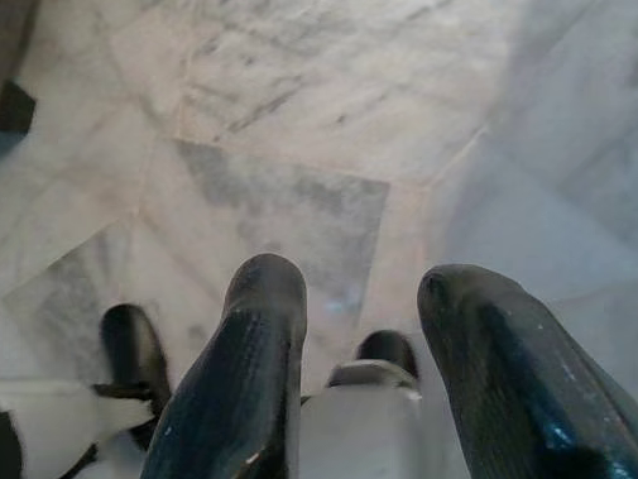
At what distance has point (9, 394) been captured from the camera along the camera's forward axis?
377 mm

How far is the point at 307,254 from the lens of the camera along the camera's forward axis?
0.64m

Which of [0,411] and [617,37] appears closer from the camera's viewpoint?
[0,411]

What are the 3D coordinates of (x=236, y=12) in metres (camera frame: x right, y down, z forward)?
(-0.106, -0.293, 0.659)

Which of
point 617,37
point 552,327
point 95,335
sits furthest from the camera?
point 95,335

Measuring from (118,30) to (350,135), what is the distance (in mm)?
350

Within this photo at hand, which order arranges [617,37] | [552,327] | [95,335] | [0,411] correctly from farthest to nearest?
[95,335] → [617,37] → [0,411] → [552,327]

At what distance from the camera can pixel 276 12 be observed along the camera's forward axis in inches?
25.63

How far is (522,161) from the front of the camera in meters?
0.60

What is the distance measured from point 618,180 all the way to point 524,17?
21.7 cm

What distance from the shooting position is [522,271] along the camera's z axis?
1.970 ft

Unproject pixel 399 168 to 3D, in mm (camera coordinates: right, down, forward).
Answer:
(97, -85, 624)

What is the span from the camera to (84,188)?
26.94 inches

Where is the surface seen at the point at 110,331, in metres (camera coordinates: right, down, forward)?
(-0.269, 0.120, 0.643)

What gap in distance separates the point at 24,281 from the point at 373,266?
0.48 m

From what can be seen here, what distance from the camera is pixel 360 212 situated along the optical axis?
0.63m

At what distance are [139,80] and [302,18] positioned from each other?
0.757ft

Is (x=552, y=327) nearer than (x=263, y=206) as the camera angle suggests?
Yes

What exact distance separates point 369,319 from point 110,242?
35.9 centimetres

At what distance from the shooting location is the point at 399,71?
0.63m

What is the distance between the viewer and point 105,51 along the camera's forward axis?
0.69 metres

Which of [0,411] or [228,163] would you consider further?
[228,163]

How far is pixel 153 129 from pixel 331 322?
1.133 feet
